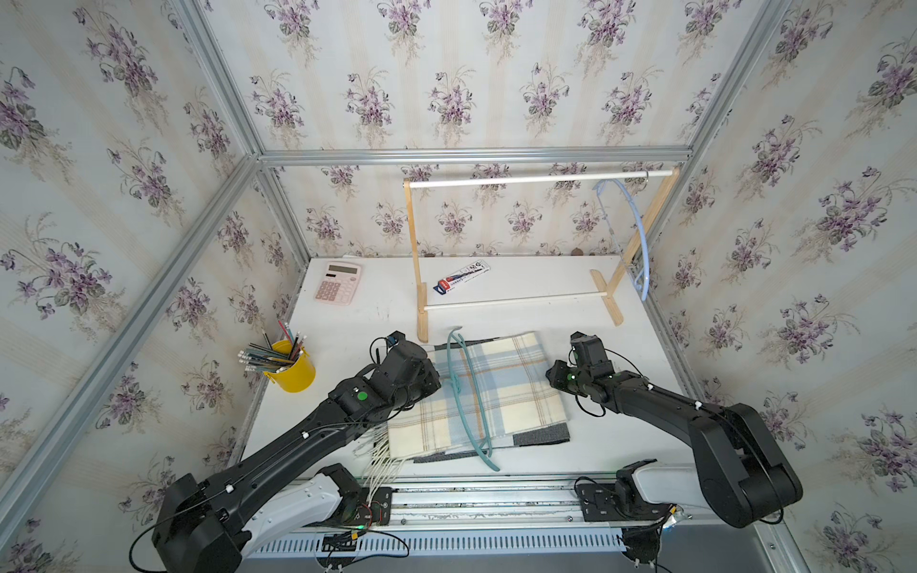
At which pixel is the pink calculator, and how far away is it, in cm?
(337, 283), 113.1 cm
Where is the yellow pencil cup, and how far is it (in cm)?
(299, 377), 86.8 cm
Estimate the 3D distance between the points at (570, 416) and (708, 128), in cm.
81.8
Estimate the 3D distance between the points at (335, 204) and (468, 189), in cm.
42.6
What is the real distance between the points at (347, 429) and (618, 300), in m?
0.903
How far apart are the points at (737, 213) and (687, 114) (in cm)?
28.7
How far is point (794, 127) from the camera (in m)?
0.722
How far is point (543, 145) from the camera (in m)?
0.980
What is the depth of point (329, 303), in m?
1.098
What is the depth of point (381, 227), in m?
1.179
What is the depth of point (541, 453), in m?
0.827
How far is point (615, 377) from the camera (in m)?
0.673
